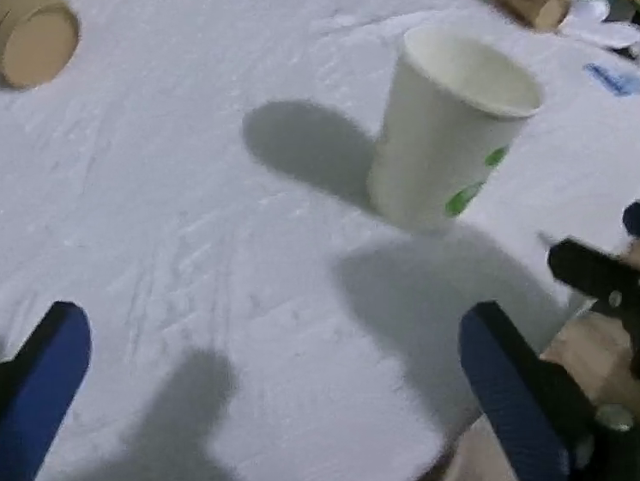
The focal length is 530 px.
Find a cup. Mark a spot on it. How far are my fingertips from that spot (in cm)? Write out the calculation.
Where the fingertips would meet: pixel (271, 302), depth ≈ 13.1 cm
Cup: pixel (461, 100), depth ≈ 20.1 cm
Forward = object depth − fingertip depth = 20.1 − 13.1 = 7.0 cm
Right of the fingertips ≈ 7.6 cm
Down from the fingertips ≈ -6.1 cm
Total distance = √(forward² + right² + down²) = √(7.0² + 7.6² + (-6.1)²) = 12.0 cm
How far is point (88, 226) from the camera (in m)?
0.222
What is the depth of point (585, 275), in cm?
17.9
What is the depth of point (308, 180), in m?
0.275
